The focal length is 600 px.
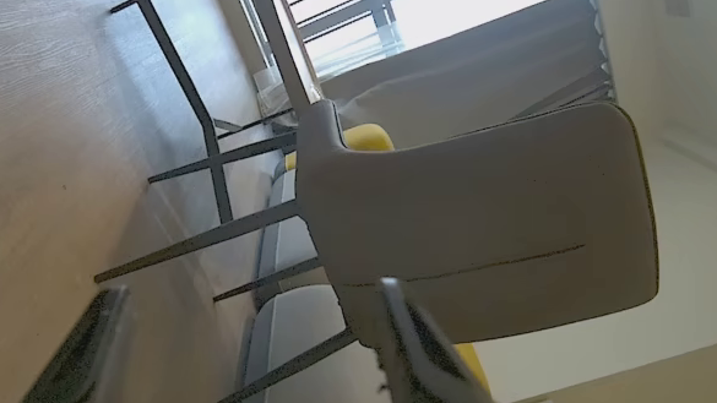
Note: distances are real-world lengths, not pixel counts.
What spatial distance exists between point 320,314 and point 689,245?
7.518 feet

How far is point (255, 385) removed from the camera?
1.259m

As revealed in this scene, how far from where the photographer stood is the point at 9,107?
1004mm

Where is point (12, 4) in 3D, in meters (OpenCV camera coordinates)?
(-0.715, -0.414, 1.162)

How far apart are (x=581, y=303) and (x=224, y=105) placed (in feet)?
6.550

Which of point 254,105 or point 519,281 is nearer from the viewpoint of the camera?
point 519,281

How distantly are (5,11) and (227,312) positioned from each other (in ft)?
3.255

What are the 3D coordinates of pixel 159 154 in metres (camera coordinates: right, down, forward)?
(-0.572, -0.137, 1.668)

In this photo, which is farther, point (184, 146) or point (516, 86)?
point (516, 86)

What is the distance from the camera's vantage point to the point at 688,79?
3913mm

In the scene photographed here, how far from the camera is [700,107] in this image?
153.58 inches

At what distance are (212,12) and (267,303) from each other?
2.058m

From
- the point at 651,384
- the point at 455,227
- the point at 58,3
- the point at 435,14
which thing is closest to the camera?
the point at 455,227

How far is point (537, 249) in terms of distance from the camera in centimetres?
103.9

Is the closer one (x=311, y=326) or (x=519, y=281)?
(x=519, y=281)

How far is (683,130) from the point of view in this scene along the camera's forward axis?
13.586ft

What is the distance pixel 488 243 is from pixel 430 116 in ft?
9.892

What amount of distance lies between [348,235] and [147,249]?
53.3 cm

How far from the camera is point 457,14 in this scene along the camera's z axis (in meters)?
4.041

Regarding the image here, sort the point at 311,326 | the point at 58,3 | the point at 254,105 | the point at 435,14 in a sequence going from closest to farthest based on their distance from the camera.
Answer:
the point at 58,3, the point at 311,326, the point at 254,105, the point at 435,14

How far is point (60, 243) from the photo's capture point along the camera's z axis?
3.280ft

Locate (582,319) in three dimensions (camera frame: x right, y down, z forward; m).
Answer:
(0.397, 0.212, 1.132)

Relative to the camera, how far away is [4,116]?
3.214 feet
